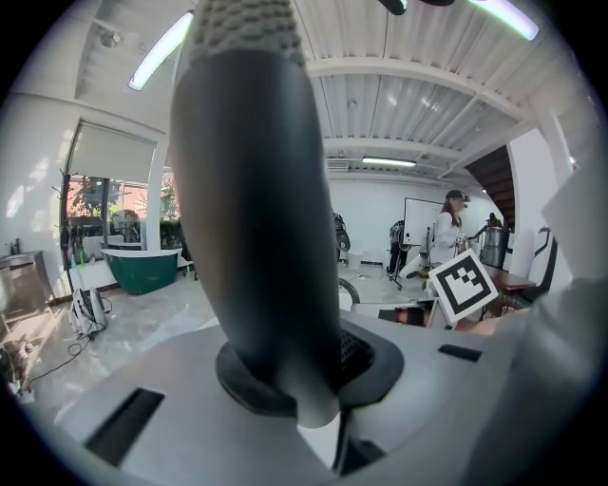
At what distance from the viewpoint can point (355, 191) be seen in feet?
12.759

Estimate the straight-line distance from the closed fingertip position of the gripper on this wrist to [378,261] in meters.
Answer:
4.378

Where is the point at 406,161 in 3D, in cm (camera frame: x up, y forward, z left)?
(158.3, 236.3, -208.6)

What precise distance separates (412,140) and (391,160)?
59.4 cm

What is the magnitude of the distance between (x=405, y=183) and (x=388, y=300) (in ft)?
11.027

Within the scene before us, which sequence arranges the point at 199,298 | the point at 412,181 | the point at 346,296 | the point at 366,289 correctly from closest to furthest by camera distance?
the point at 346,296, the point at 199,298, the point at 366,289, the point at 412,181

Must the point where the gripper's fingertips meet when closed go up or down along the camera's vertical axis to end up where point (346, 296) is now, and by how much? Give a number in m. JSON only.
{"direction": "down", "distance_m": 0.375}

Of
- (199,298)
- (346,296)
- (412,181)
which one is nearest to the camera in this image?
(346,296)

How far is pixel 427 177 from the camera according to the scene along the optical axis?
123.58 inches

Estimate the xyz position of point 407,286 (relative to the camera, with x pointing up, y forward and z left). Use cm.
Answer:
(-93.3, 239.3, -202.2)

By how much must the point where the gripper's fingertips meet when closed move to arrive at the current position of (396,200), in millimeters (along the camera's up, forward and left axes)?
(1135, 3466, -2601)

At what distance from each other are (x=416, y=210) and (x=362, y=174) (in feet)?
5.985

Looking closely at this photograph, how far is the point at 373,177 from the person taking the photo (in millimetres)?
3512

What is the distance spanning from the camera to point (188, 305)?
1.488m

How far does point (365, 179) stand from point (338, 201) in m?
0.993

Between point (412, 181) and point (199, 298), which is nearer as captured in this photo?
point (199, 298)

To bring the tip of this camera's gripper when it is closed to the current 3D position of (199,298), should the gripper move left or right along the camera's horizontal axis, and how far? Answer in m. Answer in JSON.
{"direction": "left", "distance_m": 1.493}

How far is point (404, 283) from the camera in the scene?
252.3 centimetres

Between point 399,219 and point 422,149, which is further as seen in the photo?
point 399,219

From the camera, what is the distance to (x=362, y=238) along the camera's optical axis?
12.967 feet

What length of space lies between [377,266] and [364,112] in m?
3.638

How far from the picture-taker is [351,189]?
391.5cm

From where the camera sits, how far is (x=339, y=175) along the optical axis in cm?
364.5

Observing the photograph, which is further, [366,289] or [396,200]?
[396,200]

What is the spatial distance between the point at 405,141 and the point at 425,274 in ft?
9.818

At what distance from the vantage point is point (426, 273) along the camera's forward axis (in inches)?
110.93

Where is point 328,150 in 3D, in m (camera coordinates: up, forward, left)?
(2.083, 3.033, -0.563)
